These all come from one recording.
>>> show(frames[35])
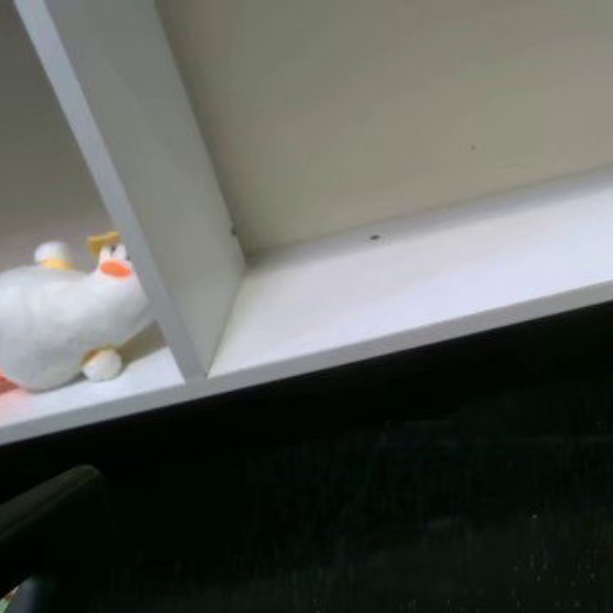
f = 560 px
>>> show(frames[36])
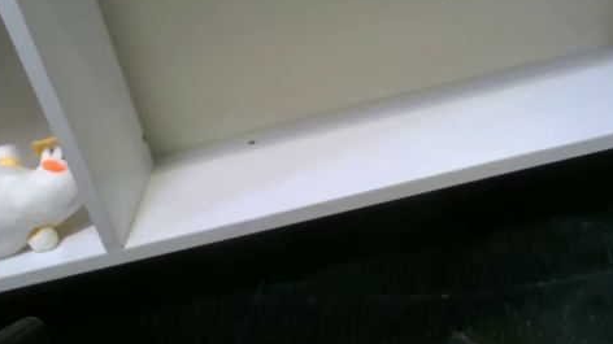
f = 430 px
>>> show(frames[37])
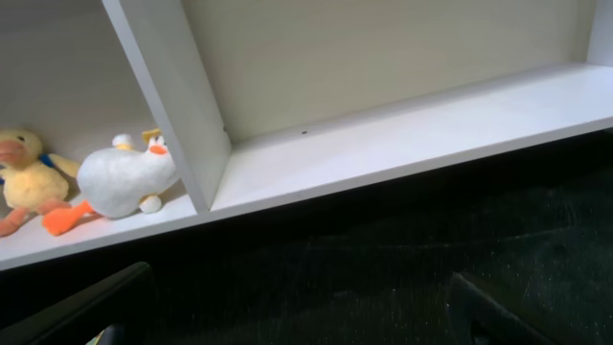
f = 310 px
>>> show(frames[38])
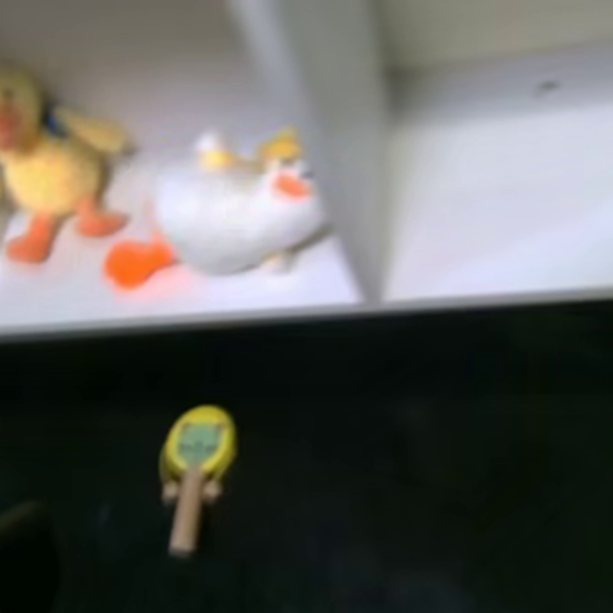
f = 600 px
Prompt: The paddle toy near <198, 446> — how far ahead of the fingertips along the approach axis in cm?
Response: 27.6cm

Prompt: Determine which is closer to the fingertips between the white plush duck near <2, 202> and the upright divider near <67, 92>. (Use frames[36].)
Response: The upright divider

